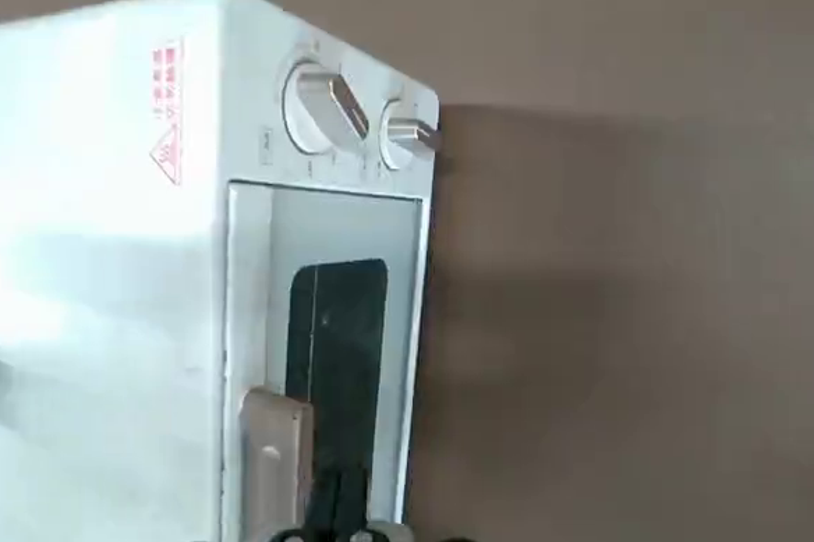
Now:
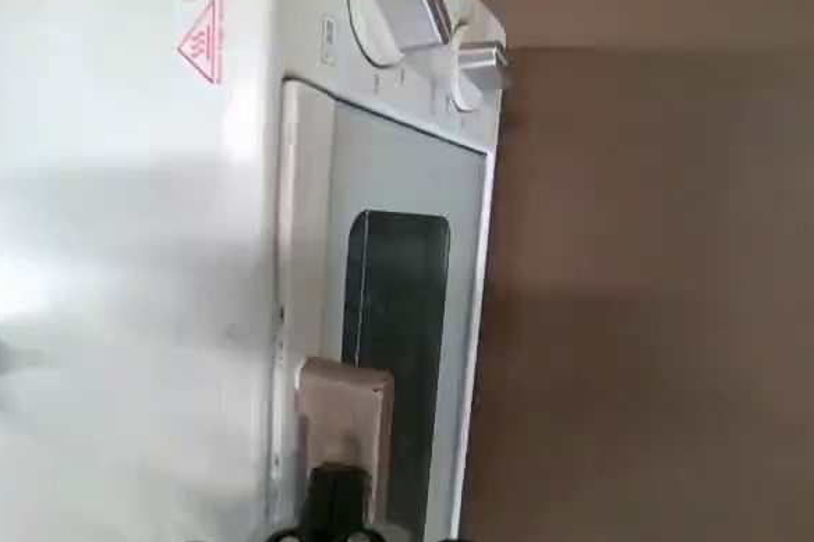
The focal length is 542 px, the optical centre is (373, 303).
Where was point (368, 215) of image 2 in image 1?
[309, 268]
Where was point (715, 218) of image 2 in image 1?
[609, 259]
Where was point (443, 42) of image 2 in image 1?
[361, 136]
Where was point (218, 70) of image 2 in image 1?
[179, 175]
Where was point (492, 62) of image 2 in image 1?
[415, 135]
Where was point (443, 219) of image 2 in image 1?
[380, 260]
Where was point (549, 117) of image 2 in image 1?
[479, 166]
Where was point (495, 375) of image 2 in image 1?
[433, 385]
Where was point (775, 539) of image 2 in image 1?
[652, 526]
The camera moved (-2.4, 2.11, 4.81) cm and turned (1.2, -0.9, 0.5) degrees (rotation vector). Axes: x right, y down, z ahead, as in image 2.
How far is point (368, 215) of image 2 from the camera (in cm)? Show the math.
In image 1: (309, 268)
Lens distortion: small
Without the rotation = (309, 268) rotated by (-1.2, 0.9, -0.5) degrees = (317, 280)
Shift in y = 280 - 215 = 65 px
Pixels from centre = 280 - 303 = -23 px
Depth = (focal length * move down - pixels from centre * move ahead) / shift = (542 * 2.11 - (-23) * 4.81) / 65 = (1143.62 - (-110.63)) / 65 = 1254.25 / 65 = 19.3 cm
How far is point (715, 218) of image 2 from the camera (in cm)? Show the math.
In image 1: (609, 259)
Lens distortion: small
Without the rotation = (609, 259) rotated by (-1.2, 0.9, -0.5) degrees = (618, 268)
Shift in x = 618 - 715 = -97 px
Pixels from centre = 618 - 373 = 245 px
Depth = (focal length * move right - pixels from centre * move ahead) / shift = (542 * (-2.4) - 245 * 4.81) / (-97) = (-1300.8 - 1178.45) / (-97) = -2479.25 / (-97) = 25.6 cm
